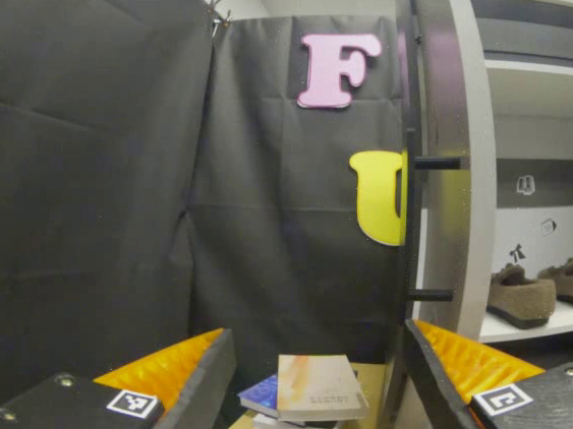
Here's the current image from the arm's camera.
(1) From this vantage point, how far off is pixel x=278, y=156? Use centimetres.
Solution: 112.4 cm
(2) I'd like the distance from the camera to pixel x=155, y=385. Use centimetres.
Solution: 9.7 cm
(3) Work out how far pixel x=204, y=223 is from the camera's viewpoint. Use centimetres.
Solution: 116.3 cm
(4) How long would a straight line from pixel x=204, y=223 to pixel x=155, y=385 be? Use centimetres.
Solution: 109.6 cm
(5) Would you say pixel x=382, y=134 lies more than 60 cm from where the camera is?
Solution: yep
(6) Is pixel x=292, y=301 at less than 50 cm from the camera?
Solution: nope
